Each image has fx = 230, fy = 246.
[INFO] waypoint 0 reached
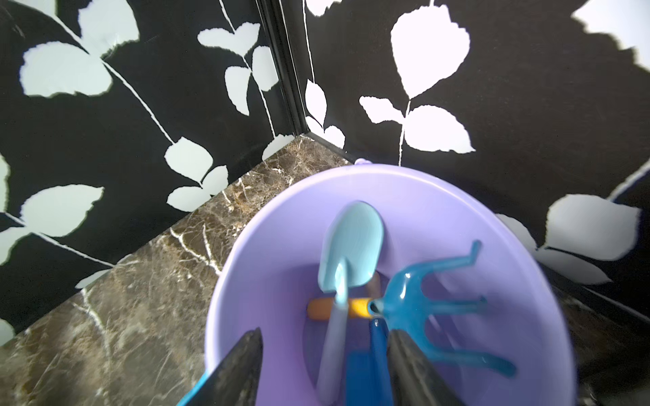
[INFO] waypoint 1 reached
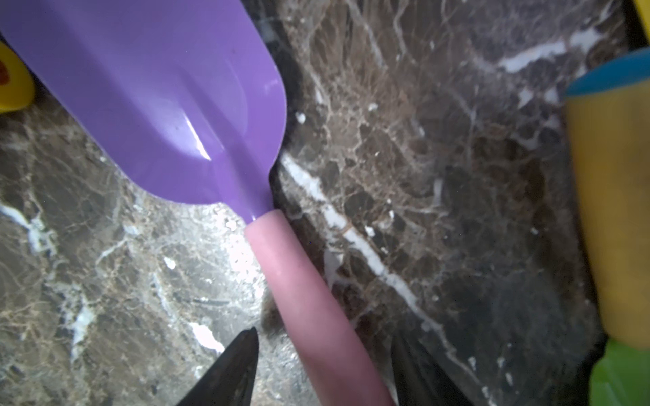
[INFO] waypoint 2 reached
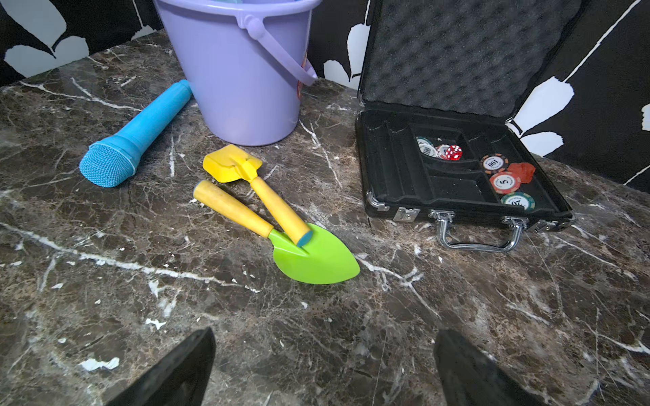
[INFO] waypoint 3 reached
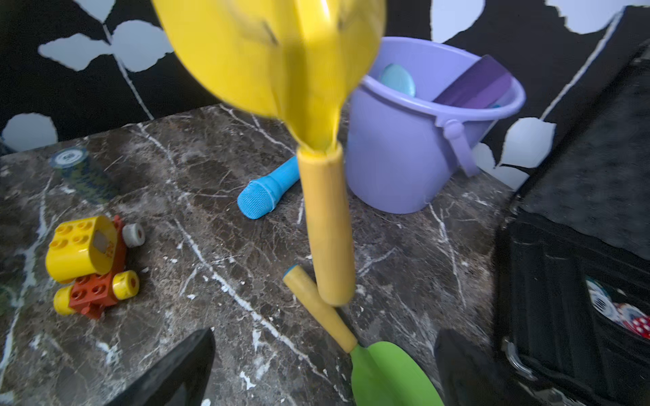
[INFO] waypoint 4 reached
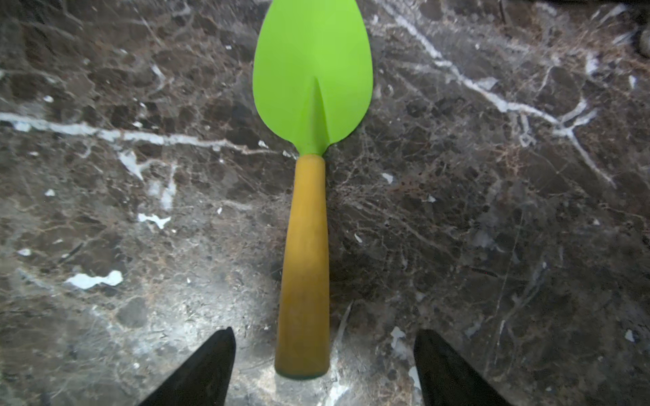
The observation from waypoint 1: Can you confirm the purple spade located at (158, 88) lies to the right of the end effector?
No.
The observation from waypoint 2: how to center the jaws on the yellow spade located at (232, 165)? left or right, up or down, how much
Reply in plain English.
Move 12.2cm left and 0.1cm up to align with the yellow spade located at (232, 165).
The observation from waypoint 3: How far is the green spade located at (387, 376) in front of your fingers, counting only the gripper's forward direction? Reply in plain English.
Around 7.4cm forward.
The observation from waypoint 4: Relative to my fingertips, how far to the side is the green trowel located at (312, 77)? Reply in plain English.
For the green trowel located at (312, 77): 0.7cm left.
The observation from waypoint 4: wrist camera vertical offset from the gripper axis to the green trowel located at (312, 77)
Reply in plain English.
Nudge it 9.2cm up.
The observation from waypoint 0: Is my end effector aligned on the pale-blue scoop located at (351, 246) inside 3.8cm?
No.
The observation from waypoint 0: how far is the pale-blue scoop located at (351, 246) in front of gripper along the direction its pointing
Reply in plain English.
Close to 13.3cm.
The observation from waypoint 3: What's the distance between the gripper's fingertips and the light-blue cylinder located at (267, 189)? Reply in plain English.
24.3cm in a straight line.
